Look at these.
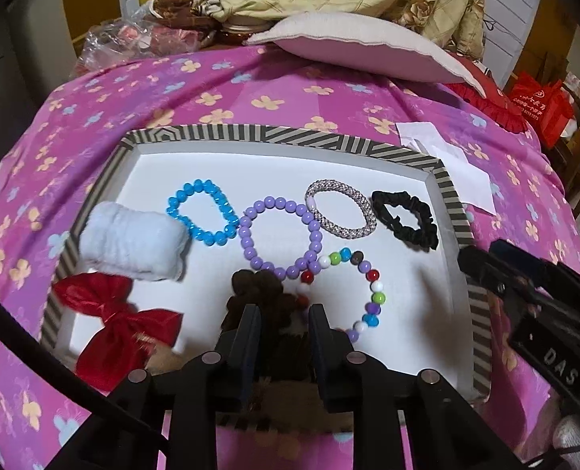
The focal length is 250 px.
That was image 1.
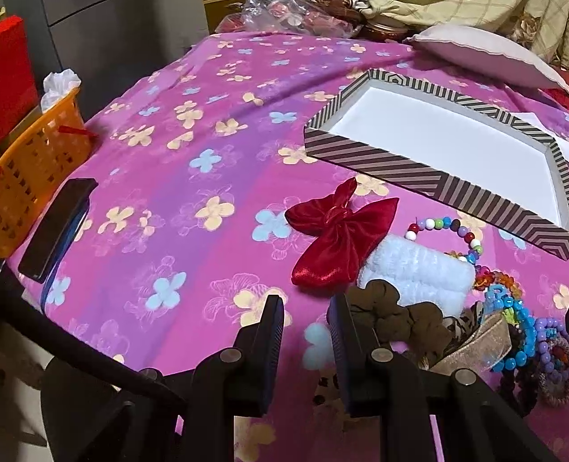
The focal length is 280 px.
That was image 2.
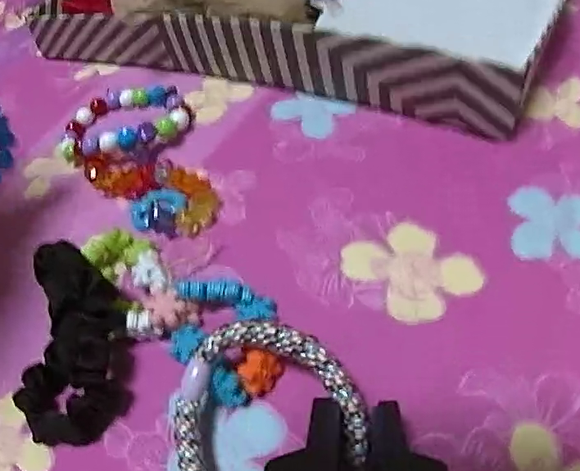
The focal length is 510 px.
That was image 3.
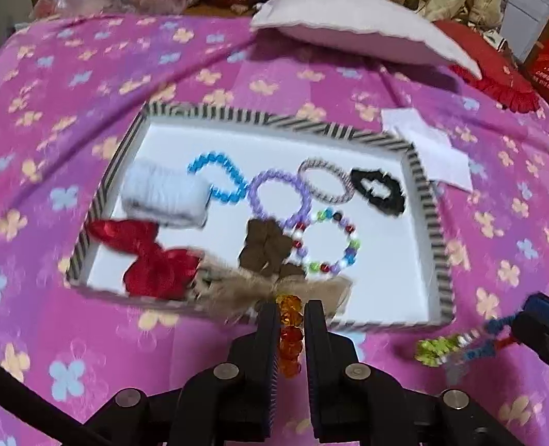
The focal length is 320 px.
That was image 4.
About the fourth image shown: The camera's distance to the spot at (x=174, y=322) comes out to twenty-five centimetres.
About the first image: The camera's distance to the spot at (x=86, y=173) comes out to twenty-one centimetres.
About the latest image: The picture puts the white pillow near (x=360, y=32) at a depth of forty-three centimetres.
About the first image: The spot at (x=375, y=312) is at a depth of sixteen centimetres.
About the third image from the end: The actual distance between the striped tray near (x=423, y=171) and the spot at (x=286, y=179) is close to fourteen centimetres.
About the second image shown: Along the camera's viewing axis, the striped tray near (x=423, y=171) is twenty-three centimetres out.
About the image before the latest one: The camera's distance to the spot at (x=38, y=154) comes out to twenty-five centimetres.
